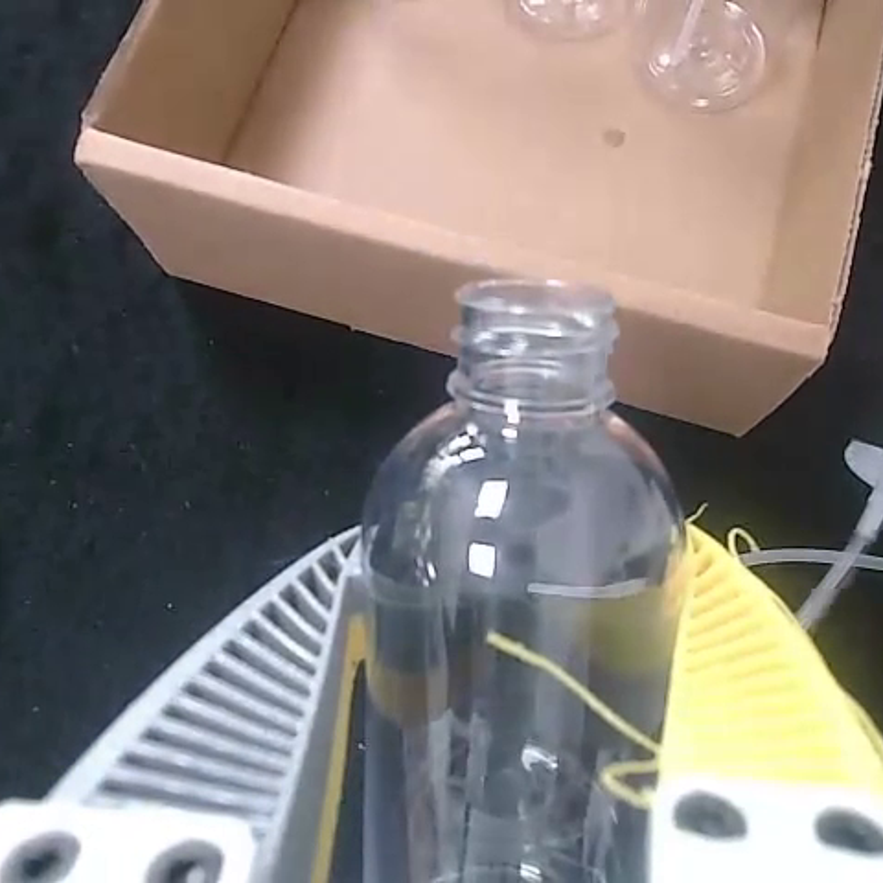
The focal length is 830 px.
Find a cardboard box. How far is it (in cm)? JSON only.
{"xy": [339, 160], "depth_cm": 24.0}
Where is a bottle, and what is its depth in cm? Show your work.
Location: (523, 516)
Edges: (366, 582), (674, 582)
Apparent size = 674 - 366 = 308 px
Actual size ≈ 3.9 cm
Depth = focal length * actual size / apparent size = 830 * 3.9 / 308 = 10.5 cm
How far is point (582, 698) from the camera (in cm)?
10.0
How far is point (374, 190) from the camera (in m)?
0.237
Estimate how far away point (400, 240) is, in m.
0.168
